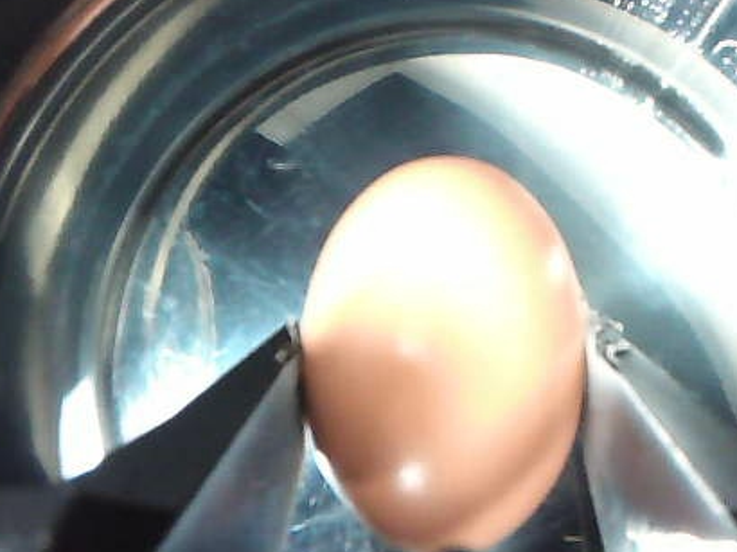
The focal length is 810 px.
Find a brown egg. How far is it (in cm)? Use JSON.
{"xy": [444, 322], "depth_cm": 10.8}
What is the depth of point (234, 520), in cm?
9.4
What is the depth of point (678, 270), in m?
0.173
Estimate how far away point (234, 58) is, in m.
0.157
